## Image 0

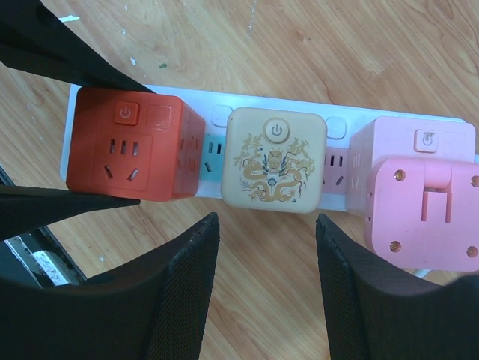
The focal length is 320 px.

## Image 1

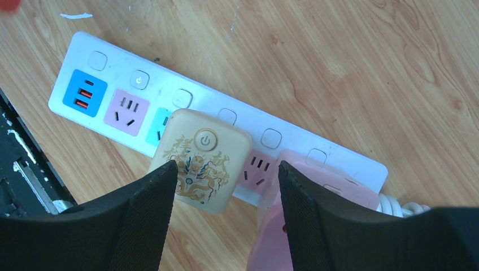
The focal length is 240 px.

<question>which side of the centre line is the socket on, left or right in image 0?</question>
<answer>right</answer>
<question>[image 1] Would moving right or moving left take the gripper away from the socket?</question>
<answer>right</answer>
